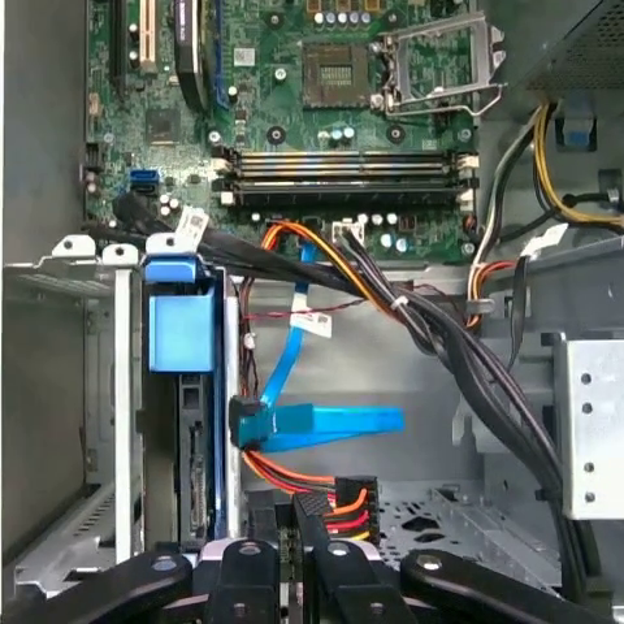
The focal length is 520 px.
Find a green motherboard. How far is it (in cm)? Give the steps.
Location: (294, 78)
Endpoints: (87, 131), (473, 131)
Apparent span = 473 - 87 = 386 px
Real span ~ 24.3 cm
Depth = focal length * real span / apparent span = 520 * 24.3 / 386 = 32.7 cm
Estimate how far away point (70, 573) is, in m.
0.190
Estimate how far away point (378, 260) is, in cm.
32.2
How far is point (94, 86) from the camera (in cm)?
32.6
